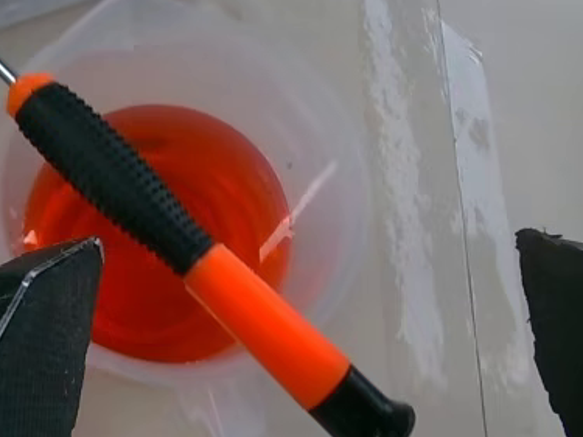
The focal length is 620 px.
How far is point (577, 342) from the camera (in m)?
0.082
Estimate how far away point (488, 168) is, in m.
0.233
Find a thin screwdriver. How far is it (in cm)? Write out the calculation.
Pixel: (229, 293)
Opposite edges: (81, 194), (130, 145)
Size in pixels = √((130 - 81)² + (194 - 145)²) = 69 px
Real size ≈ 1.3 cm
Depth = focal length × real size / size in pixels = 620 × 1.3 / 69 = 11.7 cm
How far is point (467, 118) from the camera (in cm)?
23.7
